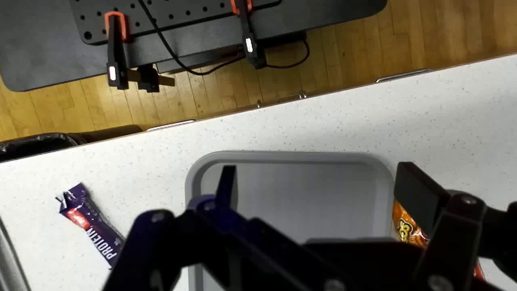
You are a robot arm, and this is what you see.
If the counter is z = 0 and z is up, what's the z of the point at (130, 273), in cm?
35.6 centimetres
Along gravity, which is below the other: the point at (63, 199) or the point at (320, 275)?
the point at (63, 199)
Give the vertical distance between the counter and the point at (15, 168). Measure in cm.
0.0 centimetres
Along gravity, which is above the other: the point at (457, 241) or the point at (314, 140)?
the point at (457, 241)
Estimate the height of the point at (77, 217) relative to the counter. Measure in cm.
2.3 centimetres
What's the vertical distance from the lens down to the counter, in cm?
42.7 centimetres
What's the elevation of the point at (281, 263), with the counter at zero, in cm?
35.8 centimetres
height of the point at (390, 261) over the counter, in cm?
34.9 centimetres
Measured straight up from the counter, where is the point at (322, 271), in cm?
36.1 centimetres
